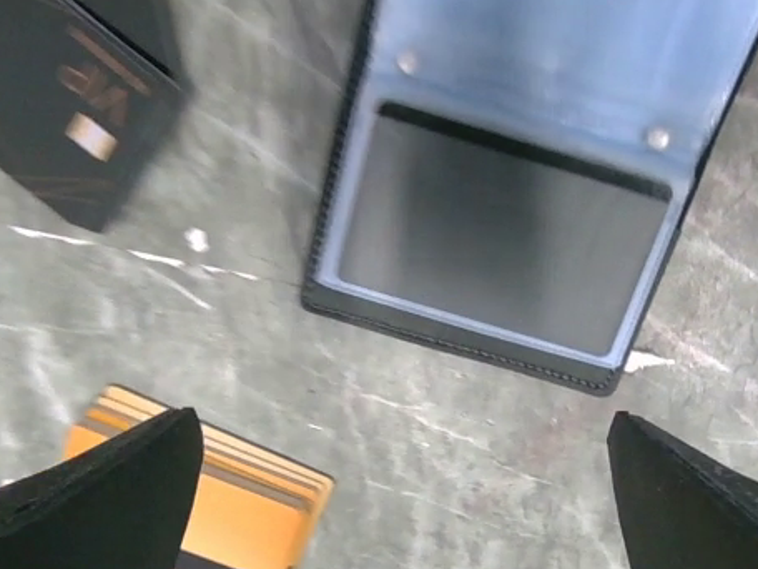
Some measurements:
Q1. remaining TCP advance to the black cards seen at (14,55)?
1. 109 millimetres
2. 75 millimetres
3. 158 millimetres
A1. 1

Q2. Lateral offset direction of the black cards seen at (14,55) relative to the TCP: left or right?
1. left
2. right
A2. 1

